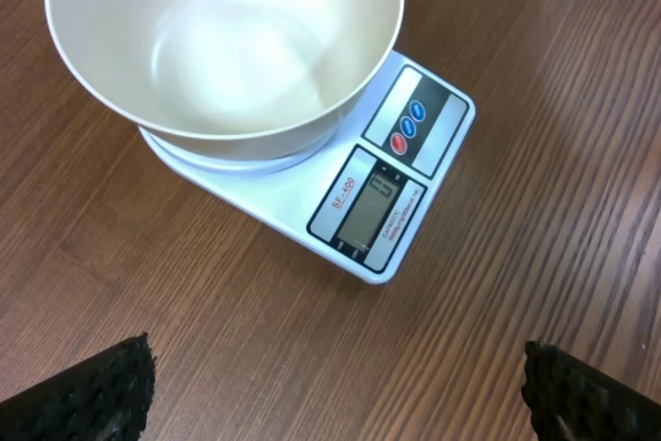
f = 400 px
[INFO] the scale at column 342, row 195 distance (gripper tips) (cm): 16.6
